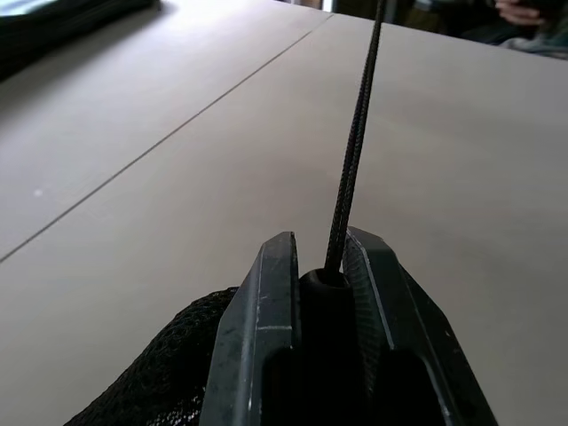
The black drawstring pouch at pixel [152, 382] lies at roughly 76 millimeters from the camera.
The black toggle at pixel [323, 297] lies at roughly 80 millimeters from the camera.
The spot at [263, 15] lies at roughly 476 millimeters from the camera.
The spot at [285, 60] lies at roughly 366 millimeters from the camera.
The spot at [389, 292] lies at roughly 67 millimeters from the camera.
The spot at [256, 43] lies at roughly 396 millimeters from the camera.
